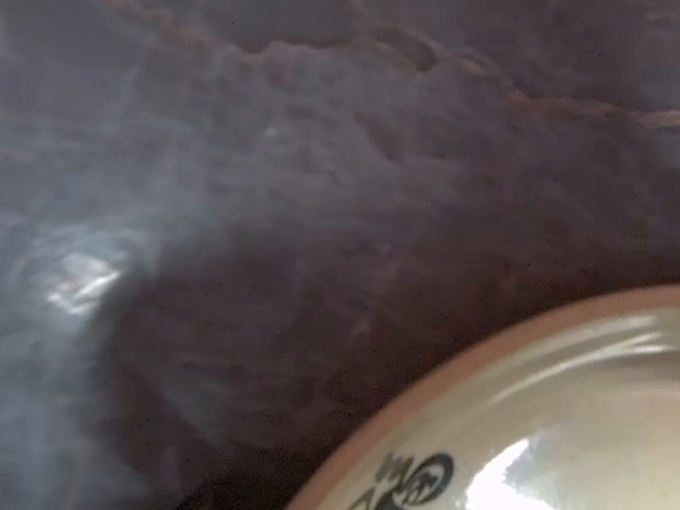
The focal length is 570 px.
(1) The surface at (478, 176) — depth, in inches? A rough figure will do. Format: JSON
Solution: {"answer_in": 4}
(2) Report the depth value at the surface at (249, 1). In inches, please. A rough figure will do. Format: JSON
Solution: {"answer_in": 3}
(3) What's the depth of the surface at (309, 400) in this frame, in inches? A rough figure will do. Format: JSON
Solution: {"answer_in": 4}
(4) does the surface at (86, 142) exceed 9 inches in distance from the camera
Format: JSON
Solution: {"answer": false}
